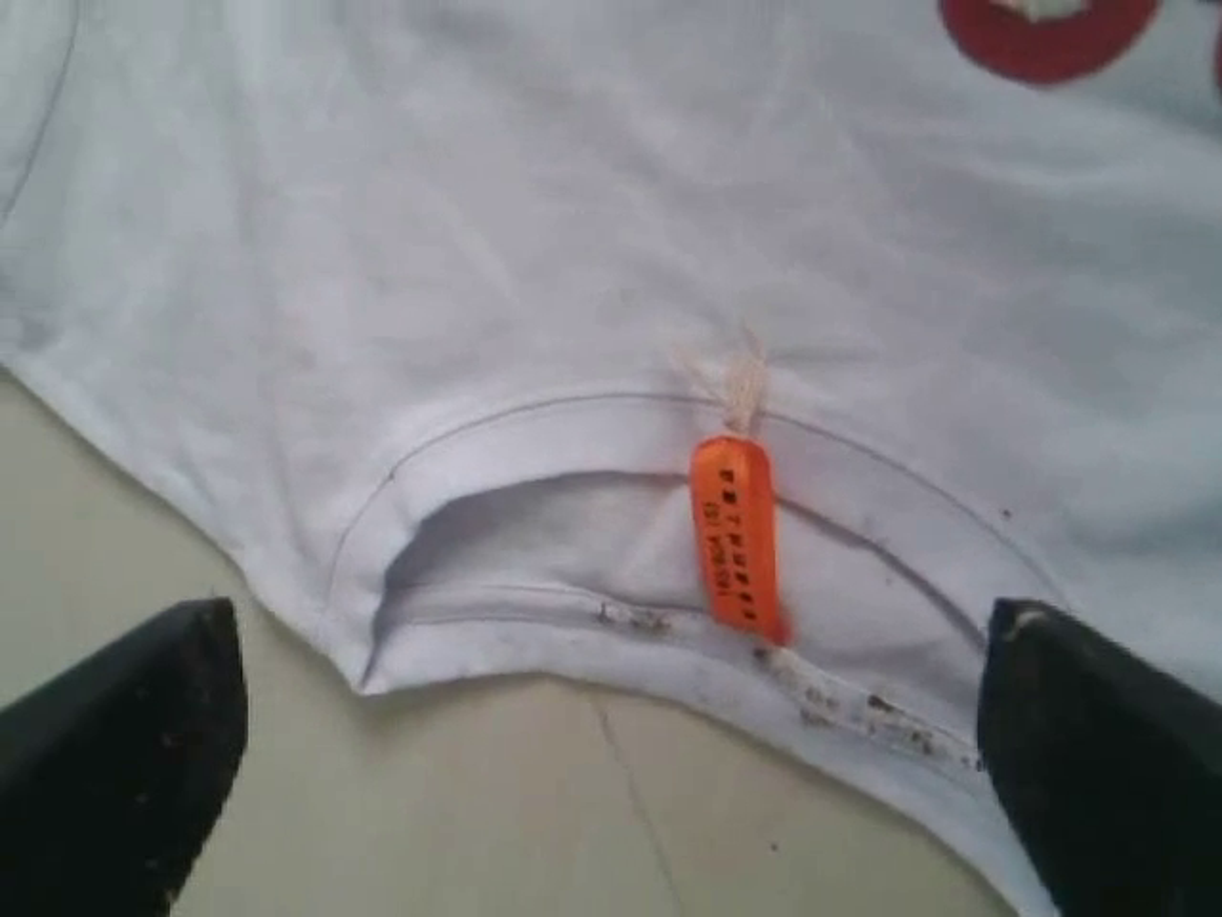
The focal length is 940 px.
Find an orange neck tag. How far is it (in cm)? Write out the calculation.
Pixel: (739, 537)
Edge pixels: (697, 546), (775, 537)
Size in pixels = √((775 - 697)² + (546 - 537)²) = 79 px
Actual size ≈ 1.8 cm
Distance from the camera = focal length · actual size / size in pixels = 940 · 1.8 / 79 = 21.4 cm
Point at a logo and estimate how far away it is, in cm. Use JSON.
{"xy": [1049, 29], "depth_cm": 18.0}
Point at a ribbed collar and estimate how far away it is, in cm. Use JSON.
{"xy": [575, 612], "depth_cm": 23.8}
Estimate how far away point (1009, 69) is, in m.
0.184
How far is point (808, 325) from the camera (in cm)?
20.6
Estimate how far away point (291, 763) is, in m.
0.278
